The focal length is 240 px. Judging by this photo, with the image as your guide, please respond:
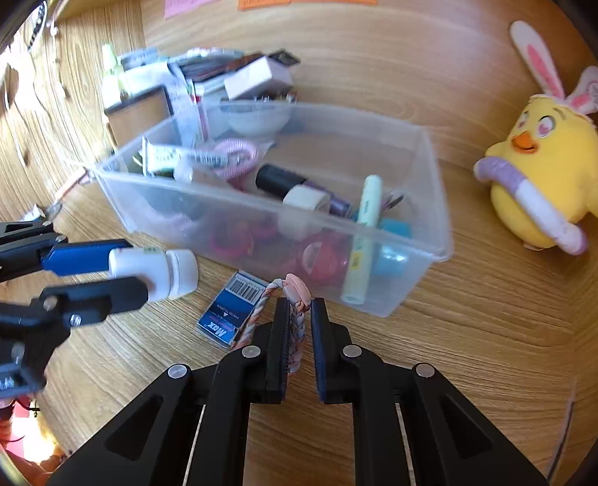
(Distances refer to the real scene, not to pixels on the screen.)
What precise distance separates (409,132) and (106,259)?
0.831ft

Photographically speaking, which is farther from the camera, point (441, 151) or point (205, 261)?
point (441, 151)

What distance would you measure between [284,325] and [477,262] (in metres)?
0.185

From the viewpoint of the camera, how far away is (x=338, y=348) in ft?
0.264

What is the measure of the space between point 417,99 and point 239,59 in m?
0.240

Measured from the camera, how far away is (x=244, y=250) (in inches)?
5.58

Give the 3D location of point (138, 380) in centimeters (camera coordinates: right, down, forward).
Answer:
(-10.6, 9.0, 10.9)

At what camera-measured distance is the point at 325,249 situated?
11.2 centimetres

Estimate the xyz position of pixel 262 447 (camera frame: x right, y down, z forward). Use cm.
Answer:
(-1.9, 11.0, 9.0)

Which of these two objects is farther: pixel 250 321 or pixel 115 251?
pixel 250 321

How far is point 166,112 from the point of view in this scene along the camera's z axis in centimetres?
24.7

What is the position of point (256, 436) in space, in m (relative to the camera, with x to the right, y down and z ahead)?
(-0.023, 0.105, 0.095)

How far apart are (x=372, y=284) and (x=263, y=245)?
0.204ft

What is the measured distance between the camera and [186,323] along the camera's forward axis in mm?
141

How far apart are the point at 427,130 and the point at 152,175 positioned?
0.331m

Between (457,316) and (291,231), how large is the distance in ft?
0.444

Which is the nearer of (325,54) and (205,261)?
(205,261)

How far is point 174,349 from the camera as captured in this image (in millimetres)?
128

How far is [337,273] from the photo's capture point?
0.124m

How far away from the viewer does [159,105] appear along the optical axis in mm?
229

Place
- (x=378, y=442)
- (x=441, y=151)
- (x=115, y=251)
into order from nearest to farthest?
(x=378, y=442)
(x=115, y=251)
(x=441, y=151)

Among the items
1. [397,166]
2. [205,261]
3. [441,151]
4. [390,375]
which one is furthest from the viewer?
[441,151]

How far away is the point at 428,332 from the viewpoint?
0.133m
